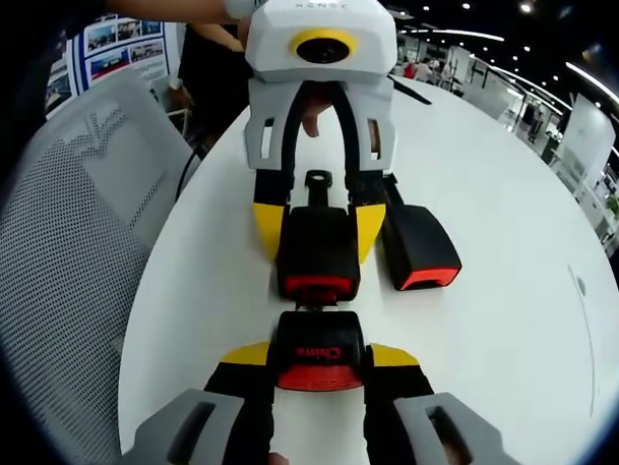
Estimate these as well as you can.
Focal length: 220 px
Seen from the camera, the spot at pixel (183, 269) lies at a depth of 16.5 cm.
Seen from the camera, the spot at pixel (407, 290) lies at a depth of 15.5 cm.
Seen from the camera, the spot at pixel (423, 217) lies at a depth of 16.4 cm.
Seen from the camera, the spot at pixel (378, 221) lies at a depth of 15.3 cm.
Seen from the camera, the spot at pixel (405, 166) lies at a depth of 27.2 cm.
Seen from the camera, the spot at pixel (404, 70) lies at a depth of 361.7 cm.
